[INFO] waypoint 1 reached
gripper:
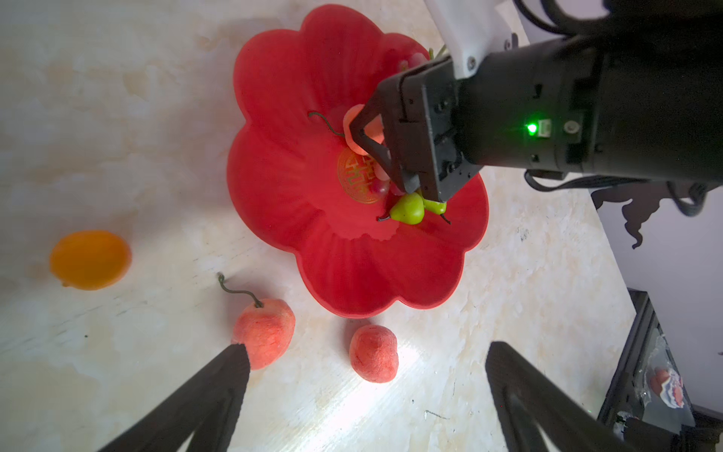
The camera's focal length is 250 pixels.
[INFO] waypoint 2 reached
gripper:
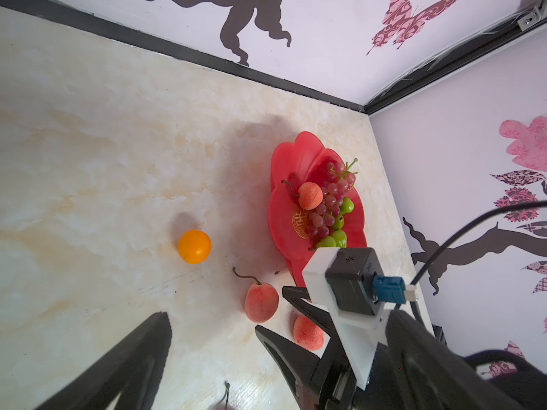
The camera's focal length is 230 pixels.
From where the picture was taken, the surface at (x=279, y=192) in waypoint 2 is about 36.5 centimetres away.
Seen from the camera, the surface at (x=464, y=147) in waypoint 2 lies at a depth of 65.0 centimetres.
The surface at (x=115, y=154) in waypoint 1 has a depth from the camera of 17.1 centimetres.
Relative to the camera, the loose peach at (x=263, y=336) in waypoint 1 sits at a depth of 15.9 centimetres.
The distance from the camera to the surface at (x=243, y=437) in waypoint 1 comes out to 17.8 centimetres.
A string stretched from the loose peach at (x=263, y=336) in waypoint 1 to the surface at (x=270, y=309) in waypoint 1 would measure 1.7 centimetres.
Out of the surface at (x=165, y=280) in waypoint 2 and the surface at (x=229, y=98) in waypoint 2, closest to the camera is the surface at (x=165, y=280) in waypoint 2.
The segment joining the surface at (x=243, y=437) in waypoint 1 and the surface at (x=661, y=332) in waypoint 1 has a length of 83.3 centimetres.
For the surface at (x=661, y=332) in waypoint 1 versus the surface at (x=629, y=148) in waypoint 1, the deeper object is the surface at (x=661, y=332) in waypoint 1.
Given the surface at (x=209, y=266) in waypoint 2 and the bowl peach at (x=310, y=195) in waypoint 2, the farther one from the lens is the bowl peach at (x=310, y=195) in waypoint 2.
